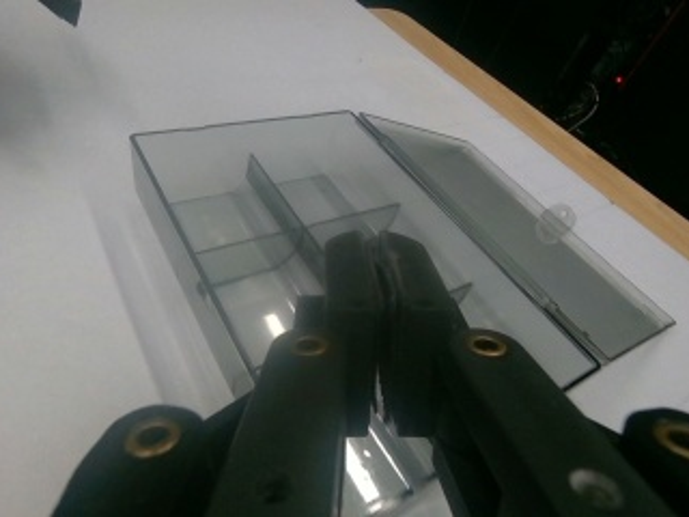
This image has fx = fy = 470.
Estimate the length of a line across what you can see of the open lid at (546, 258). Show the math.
Real size: about 21.3 cm
Edge pixels: (407, 125), (636, 344)
Size in pixels = sqrt((636 - 407)^2 + (344 - 125)^2) = 317 px
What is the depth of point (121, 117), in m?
0.292
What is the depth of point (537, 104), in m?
1.530
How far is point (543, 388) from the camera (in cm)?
6.2
